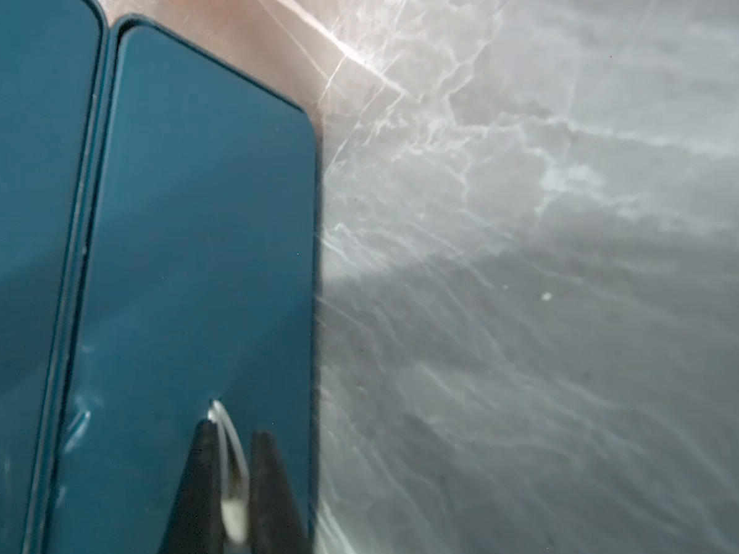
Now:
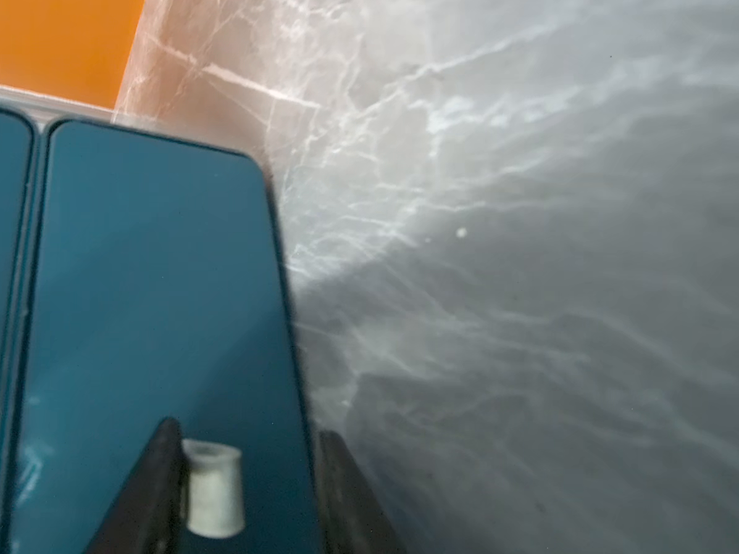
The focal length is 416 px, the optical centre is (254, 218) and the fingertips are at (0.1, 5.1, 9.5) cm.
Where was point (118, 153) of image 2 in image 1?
[186, 79]
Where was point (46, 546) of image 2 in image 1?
[90, 493]
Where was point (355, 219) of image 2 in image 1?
[421, 231]
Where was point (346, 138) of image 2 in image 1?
[432, 144]
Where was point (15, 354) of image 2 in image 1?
[72, 297]
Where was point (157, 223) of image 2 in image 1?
[220, 174]
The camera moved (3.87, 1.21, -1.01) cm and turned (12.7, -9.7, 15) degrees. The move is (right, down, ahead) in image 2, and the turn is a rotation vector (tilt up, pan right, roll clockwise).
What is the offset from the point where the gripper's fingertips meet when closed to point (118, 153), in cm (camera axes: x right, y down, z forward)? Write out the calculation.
Match in image 1: (186, 79)
Lens distortion: small
Without the rotation = (186, 79) rotated by (-12.7, 9.7, -15) degrees = (238, 188)
Parallax in x = 238 - 118 = 120 px
Pixels from centre = 238 - 254 = -16 px
Depth = (focal length * move right - pixels from centre * move ahead) / parallax = (416 * 3.87 - (-16) * (-1.01)) / 120 = (1609.92 - 16.16) / 120 = 1593.76 / 120 = 13.3 cm
Right of the camera: about -4.3 cm
Down from the camera: about -1.9 cm
Offset = (right, down, depth) - fingertips = (-4.3, -1.9, 13.3) - (0.1, 5.1, 9.5) = (-4.4, -7.0, 3.8) cm
Is that point where the fingertips would close? no
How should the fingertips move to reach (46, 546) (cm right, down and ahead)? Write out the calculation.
Match in image 1: (90, 493)
Lens distortion: small
Without the rotation = (90, 493) rotated by (-12.7, 9.7, -15) degrees = (242, 667)
Parallax in x = 242 - 46 = 196 px
Pixels from centre = 242 - 254 = -12 px
Depth = (focal length * move right - pixels from centre * move ahead) / parallax = (416 * 3.87 - (-12) * (-1.01)) / 196 = (1609.92 - 12.12) / 196 = 1597.8 / 196 = 8.2 cm
Right of the camera: about -4.1 cm
Down from the camera: about 6.0 cm
Offset = (right, down, depth) - fingertips = (-4.1, 6.0, 8.2) - (0.1, 5.1, 9.5) = (-4.2, 0.9, -1.3) cm
Is that point where the fingertips would close? maybe
